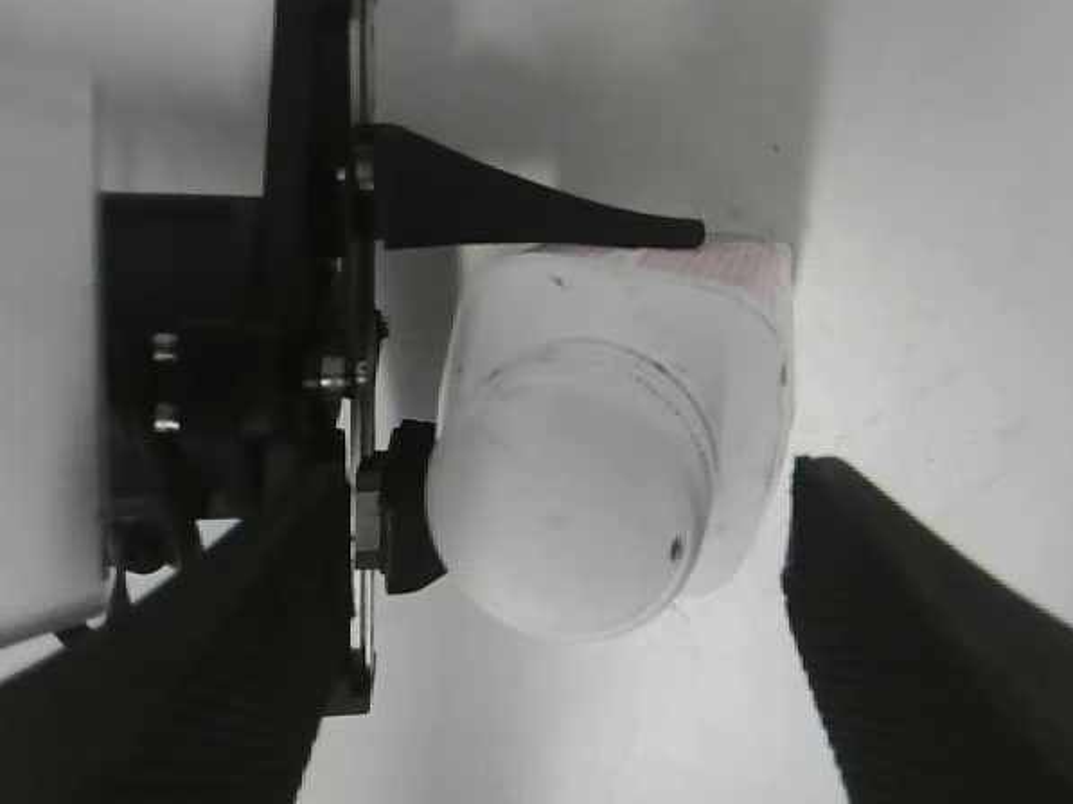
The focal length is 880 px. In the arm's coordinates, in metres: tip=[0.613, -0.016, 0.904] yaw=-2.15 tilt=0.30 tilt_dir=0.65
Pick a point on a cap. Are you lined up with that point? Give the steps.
Cap: at (576, 490)
Where the gripper would land: (570, 524)
Gap right in the image ~ 0.002 m
Gap up in the image ~ 0.008 m
Image right, in the arm's axes = (cos(yaw), sin(yaw)) = (cos(-2.15), sin(-2.15)) = (-0.547, -0.837)
Image up, in the arm's axes = (-sin(yaw), cos(yaw)) = (0.837, -0.547)
Move = gap right * image right + gap up * image up = 0.002 * (-0.547, -0.837) + 0.008 * (0.837, -0.547) = (0.006, -0.006) m
Target = tip + move = (0.613, -0.016) + (0.006, -0.006) = (0.619, -0.022) m
Length of the move = sqrt(0.006**2 + (-0.006)**2) = 0.008 m
Lined up (within 0.02 m)? 0.008 < 0.02, so yes
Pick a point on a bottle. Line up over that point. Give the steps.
Bottle: at (737, 326)
Where the gripper would land: (570, 524)
Gap right in the image ~ 0.019 m
Gap up in the image ~ 0.022 m
Image right, in the arm's axes = (cos(yaw), sin(yaw)) = (cos(-2.15), sin(-2.15)) = (-0.547, -0.837)
Image up, in the arm's axes = (-sin(yaw), cos(yaw)) = (0.837, -0.547)
Move = gap right * image right + gap up * image up = 0.019 * (-0.547, -0.837) + 0.022 * (0.837, -0.547) = (0.008, -0.028) m
Target = tip + move = (0.613, -0.016) + (0.008, -0.028) = (0.621, -0.044) m
Length of the move = sqrt(0.008**2 + (-0.028)**2) = 0.029 m
Already lined up (within 0.02 m)? 0.029 >= 0.02, so no
